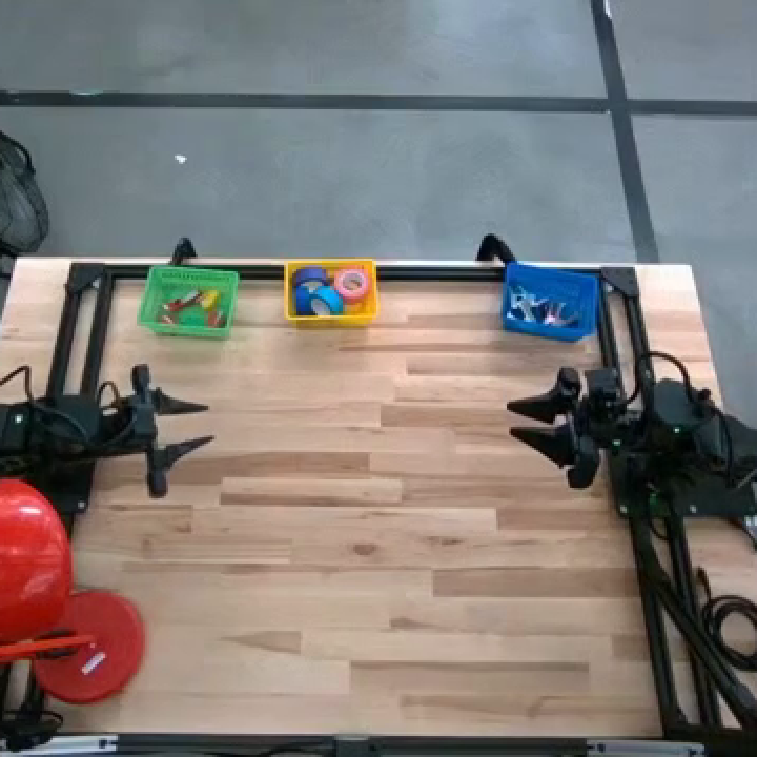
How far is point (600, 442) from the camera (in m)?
0.868
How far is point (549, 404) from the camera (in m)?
0.915
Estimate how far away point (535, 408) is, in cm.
92.0
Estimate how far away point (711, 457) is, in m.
0.841
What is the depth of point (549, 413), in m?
0.924
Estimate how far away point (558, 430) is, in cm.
85.3
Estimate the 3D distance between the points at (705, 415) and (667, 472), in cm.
14.5
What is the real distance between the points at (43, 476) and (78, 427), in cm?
16.6
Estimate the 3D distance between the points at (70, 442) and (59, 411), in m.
0.040
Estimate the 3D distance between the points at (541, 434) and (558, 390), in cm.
8.3
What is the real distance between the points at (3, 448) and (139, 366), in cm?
19.8
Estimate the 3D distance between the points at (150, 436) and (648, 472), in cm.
68.1
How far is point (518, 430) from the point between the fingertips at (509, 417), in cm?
3.3
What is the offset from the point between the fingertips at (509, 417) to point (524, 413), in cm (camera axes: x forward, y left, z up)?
2.4, -2.6, 0.4
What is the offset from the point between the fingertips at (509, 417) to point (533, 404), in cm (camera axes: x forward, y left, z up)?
1.5, -3.6, 1.6
